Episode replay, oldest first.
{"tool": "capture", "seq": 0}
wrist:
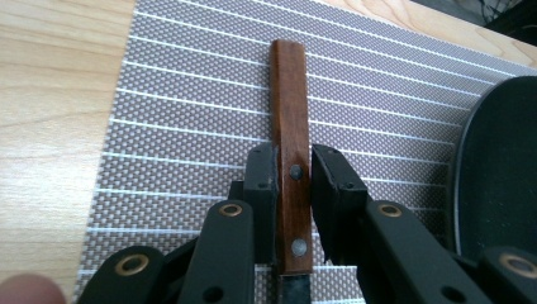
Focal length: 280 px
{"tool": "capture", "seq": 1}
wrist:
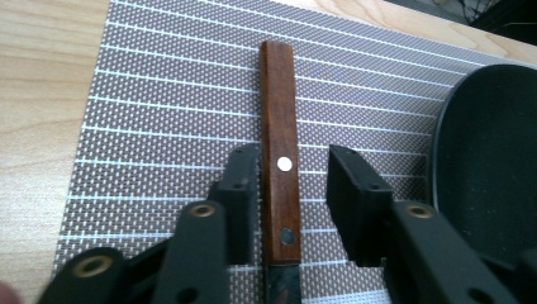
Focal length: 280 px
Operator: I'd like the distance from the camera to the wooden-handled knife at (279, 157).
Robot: Around 9.6 centimeters.
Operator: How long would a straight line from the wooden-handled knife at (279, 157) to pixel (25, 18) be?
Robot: Around 11.6 centimeters.
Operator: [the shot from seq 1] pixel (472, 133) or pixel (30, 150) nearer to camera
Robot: Pixel (30, 150).
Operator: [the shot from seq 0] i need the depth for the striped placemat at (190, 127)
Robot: Around 11.1 centimeters.
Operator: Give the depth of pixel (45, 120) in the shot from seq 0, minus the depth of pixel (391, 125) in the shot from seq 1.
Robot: -5.8 centimeters.
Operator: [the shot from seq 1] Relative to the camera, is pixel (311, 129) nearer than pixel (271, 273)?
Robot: No.
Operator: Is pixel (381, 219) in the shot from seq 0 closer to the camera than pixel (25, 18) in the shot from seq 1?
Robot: Yes.
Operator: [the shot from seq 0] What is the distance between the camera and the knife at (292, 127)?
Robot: Around 10.2 centimeters.
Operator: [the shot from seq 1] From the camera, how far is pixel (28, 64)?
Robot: Around 10.3 centimeters.
